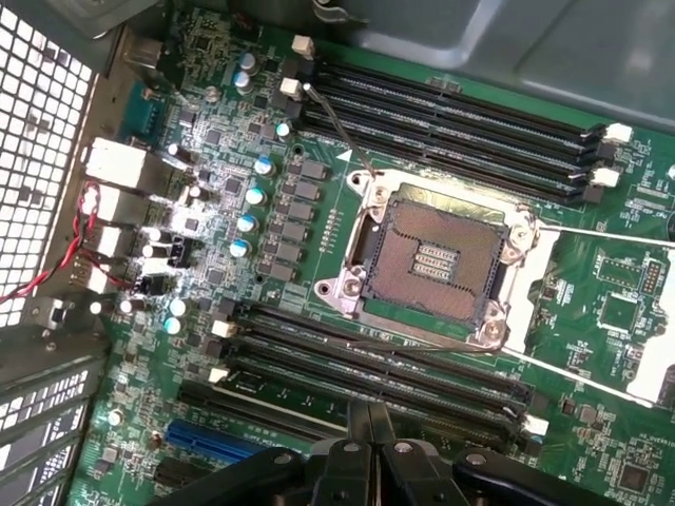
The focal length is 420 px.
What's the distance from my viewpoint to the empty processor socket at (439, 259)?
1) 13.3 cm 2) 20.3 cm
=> 2)
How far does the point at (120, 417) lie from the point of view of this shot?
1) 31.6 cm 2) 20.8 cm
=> 2)
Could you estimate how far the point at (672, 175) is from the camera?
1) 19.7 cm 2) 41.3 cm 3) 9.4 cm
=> 1)
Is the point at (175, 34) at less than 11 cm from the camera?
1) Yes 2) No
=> 2)
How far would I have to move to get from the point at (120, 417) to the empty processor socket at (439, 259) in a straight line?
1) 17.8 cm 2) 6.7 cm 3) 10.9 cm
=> 1)
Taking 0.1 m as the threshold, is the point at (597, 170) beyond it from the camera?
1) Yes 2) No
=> 1)
